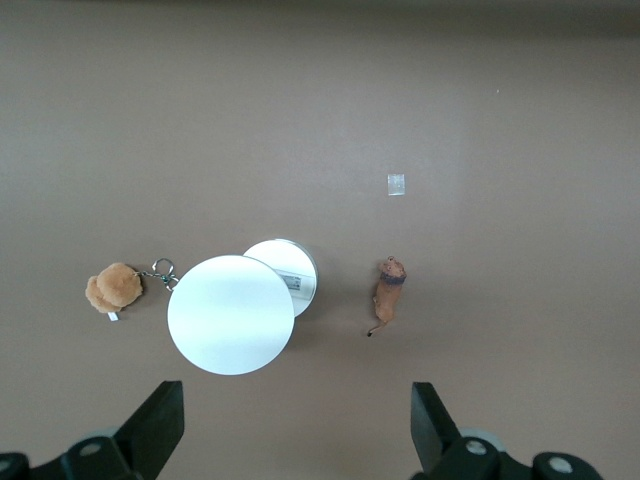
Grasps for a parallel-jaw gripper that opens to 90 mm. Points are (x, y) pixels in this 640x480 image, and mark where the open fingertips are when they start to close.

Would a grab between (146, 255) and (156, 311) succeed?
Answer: No

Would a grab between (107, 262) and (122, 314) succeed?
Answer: Yes

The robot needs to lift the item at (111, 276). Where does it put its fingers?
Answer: [[107, 261], [128, 313]]

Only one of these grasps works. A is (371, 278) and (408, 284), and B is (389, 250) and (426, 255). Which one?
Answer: A

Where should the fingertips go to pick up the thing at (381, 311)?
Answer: [[369, 276], [408, 293]]

